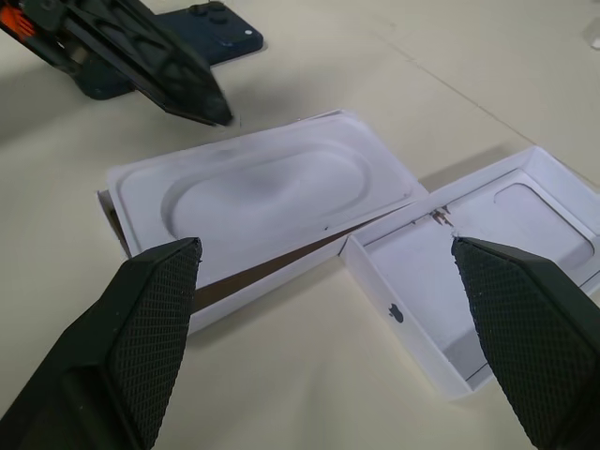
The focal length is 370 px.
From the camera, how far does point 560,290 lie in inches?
2.63

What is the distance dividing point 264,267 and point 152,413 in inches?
4.87

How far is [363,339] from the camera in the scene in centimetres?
18.5

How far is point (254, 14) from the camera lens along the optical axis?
36.2cm

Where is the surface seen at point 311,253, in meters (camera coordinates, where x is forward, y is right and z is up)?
(0.198, 0.009, -0.015)

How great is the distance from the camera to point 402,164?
0.248 m

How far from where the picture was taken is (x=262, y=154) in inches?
9.66

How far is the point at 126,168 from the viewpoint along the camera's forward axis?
20.7cm

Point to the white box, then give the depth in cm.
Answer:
(225, 301), 17.5 cm

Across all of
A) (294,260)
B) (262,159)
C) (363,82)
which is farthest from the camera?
(363,82)

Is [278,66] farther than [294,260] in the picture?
Yes

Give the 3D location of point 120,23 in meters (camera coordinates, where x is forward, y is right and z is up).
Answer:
(0.142, -0.068, 0.078)

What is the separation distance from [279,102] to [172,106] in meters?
0.144

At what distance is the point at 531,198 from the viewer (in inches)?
9.93

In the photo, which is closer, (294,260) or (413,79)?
(294,260)

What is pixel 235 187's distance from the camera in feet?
0.743

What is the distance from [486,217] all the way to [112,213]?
0.755ft

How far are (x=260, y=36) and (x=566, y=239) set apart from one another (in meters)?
0.284
